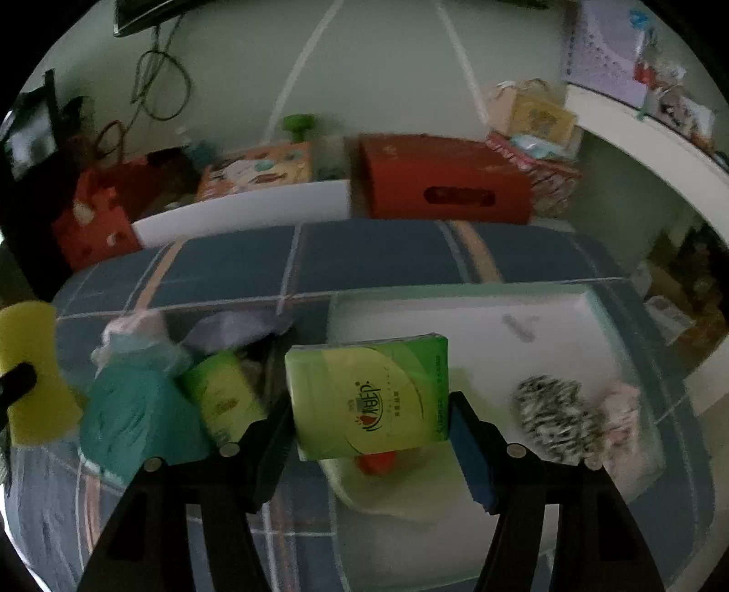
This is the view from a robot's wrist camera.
The spot at pixel [534, 361] lies at a distance from the green tissue pack at [369, 396] of about 20.2 centimeters.
The spot at pixel [356, 546] lies at a distance from the spot at pixel [230, 525] of about 14.3 centimeters.
The spot at pixel [505, 413] lies at a distance from the spot at pixel [592, 269] of about 30.1 centimeters.
